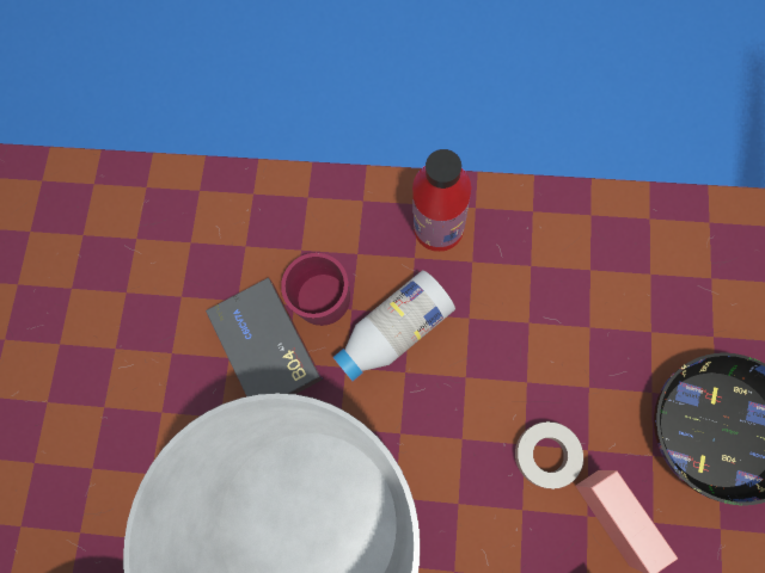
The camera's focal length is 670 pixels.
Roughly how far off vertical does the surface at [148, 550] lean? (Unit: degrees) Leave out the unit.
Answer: 2
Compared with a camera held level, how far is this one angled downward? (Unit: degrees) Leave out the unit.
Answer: 75
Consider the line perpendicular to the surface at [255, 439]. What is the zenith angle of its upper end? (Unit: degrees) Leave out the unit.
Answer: 79
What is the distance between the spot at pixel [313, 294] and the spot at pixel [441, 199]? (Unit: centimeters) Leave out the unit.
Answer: 18
